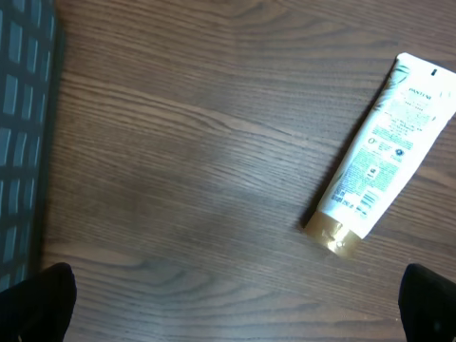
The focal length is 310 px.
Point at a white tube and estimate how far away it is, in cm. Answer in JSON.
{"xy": [426, 91], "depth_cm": 28.9}
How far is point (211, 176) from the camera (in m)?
0.311
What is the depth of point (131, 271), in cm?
30.8
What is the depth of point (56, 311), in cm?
8.6
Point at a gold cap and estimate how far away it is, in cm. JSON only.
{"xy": [324, 228], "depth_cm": 27.5}
